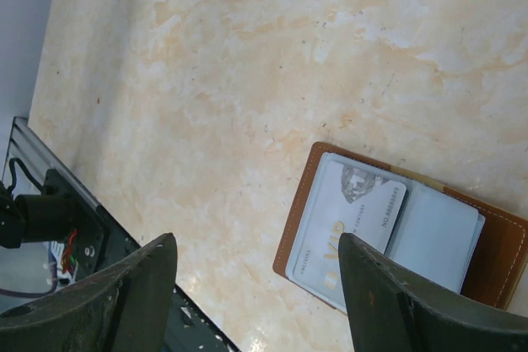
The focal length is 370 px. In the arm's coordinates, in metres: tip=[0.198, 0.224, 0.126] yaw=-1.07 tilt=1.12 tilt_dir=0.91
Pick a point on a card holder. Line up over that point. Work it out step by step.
Card holder: at (509, 233)
Going straight down, the gripper lands at: (371, 235)
Offset right in the picture ≈ 0.077 m
Offset up in the picture ≈ 0.002 m
Picture right, in the arm's axes = (cos(yaw), sin(yaw)) = (cos(-1.07), sin(-1.07)) = (0.480, -0.877)
Picture up, in the arm's axes = (-sin(yaw), cos(yaw)) = (0.877, 0.480)
Move = offset right × picture right + offset up × picture up = 0.077 × (0.480, -0.877) + 0.002 × (0.877, 0.480) = (0.039, -0.067) m
New position = tip + move = (0.198, 0.224) + (0.039, -0.067) = (0.237, 0.157) m
Distance to move = √(0.039² + (-0.067)²) = 0.078 m
Lined up before moving (within 0.02 m)? 0.078 ≥ 0.02, so no
